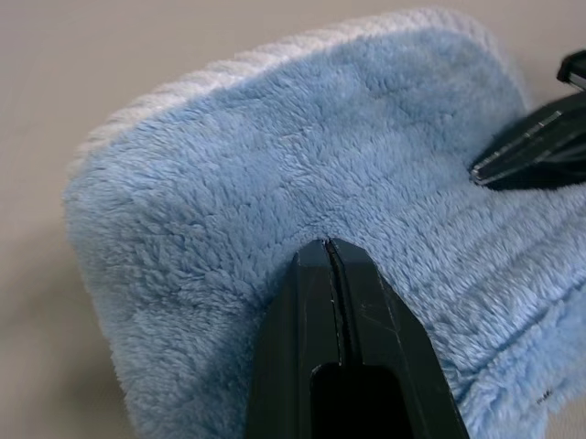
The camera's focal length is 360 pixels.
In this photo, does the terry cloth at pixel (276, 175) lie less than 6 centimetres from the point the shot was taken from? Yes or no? no
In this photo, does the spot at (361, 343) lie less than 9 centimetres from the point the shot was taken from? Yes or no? yes
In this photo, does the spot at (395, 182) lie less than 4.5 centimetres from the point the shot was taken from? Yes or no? no
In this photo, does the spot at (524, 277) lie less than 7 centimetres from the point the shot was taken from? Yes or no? no
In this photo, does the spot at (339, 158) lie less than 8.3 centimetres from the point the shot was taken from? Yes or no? no
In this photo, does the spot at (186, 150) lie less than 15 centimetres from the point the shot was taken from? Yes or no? yes
